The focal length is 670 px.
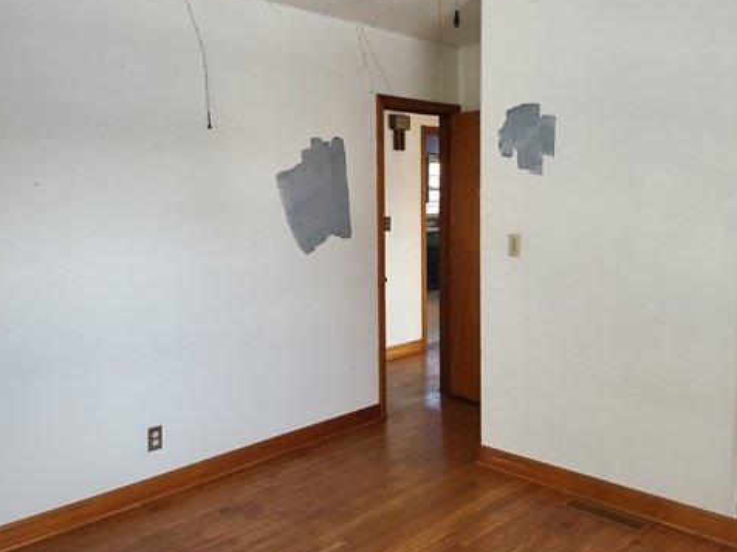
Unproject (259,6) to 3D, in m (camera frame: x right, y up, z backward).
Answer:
(-0.56, 1.39, -3.43)

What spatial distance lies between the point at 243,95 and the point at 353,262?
3.84 ft

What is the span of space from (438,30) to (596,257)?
1879 millimetres

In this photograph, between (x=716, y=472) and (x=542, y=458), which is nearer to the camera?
(x=716, y=472)

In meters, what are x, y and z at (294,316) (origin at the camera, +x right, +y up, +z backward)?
(-0.41, -0.22, -3.74)

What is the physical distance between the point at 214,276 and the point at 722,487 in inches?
95.7

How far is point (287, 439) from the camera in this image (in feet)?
12.3

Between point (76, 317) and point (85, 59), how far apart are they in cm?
110

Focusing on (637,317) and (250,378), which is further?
(250,378)

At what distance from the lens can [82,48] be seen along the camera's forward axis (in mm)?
2844

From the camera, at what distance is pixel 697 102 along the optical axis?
264 centimetres

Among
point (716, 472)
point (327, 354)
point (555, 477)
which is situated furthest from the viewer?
point (327, 354)

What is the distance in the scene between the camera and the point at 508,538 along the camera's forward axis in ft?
9.13

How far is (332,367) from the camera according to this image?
3961 millimetres

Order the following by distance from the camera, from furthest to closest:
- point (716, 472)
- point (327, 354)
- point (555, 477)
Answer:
point (327, 354), point (555, 477), point (716, 472)

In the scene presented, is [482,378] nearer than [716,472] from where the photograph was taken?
No

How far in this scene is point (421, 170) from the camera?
582 cm

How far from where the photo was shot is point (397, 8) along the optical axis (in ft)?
11.8

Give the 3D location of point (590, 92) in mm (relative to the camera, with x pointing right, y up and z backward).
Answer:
(985, 817, -2939)

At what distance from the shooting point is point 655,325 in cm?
284

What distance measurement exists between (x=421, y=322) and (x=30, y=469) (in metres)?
3.79

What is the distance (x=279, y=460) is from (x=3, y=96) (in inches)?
86.3

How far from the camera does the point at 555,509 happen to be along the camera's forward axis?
3.03 metres
